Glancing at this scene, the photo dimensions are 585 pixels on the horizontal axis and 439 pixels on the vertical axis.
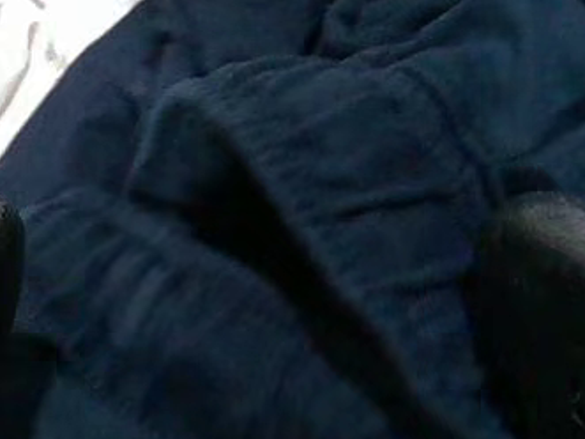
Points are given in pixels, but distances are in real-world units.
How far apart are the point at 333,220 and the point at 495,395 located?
0.03 meters

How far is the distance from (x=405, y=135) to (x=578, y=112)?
0.04 m

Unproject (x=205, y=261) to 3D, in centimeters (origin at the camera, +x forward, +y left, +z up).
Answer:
(9.9, 1.2, -0.6)

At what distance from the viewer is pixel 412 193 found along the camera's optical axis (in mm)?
105

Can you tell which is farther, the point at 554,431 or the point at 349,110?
the point at 349,110

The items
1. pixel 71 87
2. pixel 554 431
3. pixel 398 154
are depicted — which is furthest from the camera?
pixel 71 87

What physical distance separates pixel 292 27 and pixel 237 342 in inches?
3.81

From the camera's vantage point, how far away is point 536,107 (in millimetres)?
121

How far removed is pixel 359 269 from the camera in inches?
3.79

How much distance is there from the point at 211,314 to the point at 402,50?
0.06 meters

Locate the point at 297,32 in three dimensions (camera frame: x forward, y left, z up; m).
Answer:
(0.167, -0.001, 0.044)

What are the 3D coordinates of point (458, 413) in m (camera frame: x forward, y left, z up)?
(0.091, -0.020, -0.023)

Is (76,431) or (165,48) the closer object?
(76,431)

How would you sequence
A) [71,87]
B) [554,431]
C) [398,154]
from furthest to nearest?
[71,87], [398,154], [554,431]

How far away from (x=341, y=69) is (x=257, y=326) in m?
0.04

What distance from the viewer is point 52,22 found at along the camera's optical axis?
198 mm

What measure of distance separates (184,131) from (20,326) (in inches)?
1.45

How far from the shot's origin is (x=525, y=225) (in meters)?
0.09

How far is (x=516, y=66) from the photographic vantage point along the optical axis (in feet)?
0.40

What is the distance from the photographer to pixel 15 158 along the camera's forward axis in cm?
15.9

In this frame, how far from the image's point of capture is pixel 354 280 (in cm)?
9.5

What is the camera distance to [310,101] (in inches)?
4.20

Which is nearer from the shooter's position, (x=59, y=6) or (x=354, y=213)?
(x=354, y=213)
